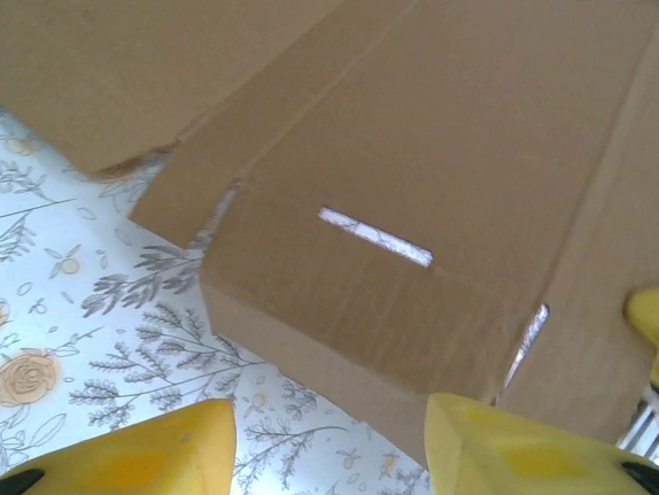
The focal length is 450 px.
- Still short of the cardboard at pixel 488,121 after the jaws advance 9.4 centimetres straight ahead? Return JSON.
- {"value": true}
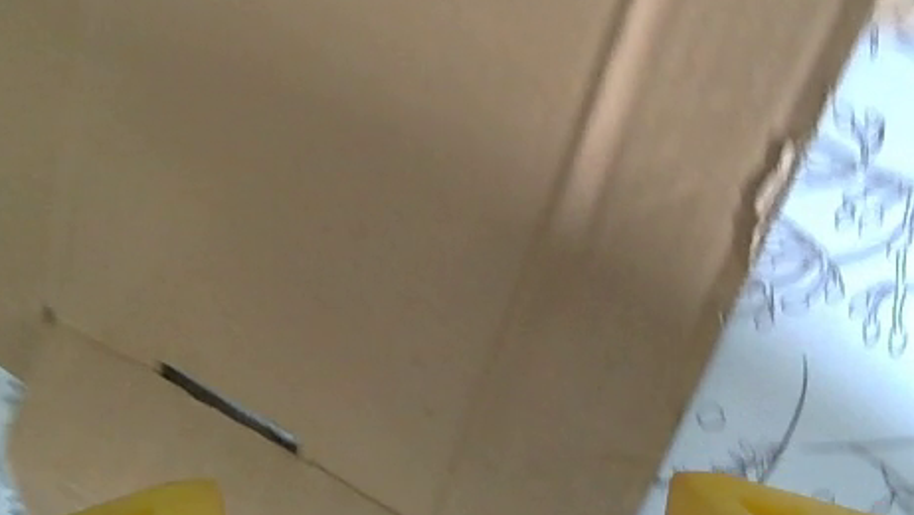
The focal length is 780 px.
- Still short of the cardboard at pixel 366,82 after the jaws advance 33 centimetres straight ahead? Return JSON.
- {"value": false}
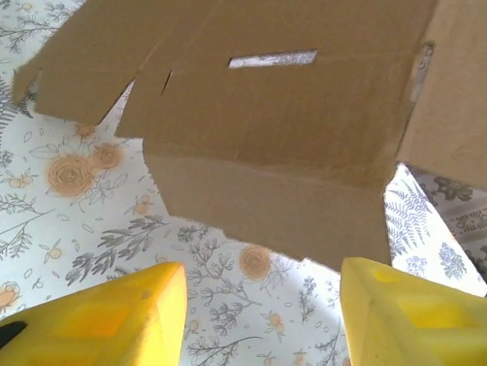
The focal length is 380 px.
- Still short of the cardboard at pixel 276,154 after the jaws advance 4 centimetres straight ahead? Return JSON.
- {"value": true}
